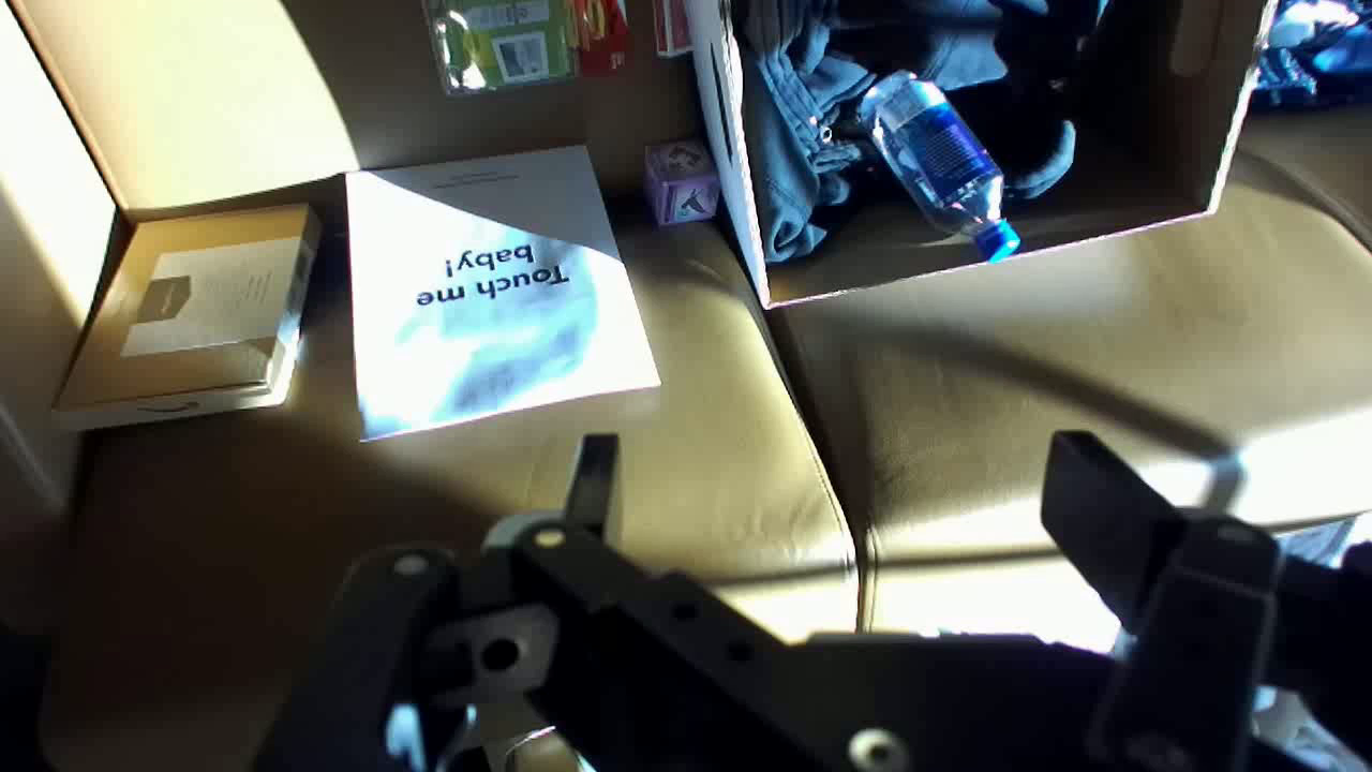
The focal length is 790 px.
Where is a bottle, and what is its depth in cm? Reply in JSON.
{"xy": [940, 162], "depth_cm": 64.7}
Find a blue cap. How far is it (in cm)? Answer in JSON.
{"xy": [998, 239], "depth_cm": 64.6}
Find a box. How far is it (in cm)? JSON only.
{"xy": [193, 336], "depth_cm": 65.4}
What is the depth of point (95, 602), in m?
0.573
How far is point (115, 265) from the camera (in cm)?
72.7
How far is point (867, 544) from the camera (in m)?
0.609
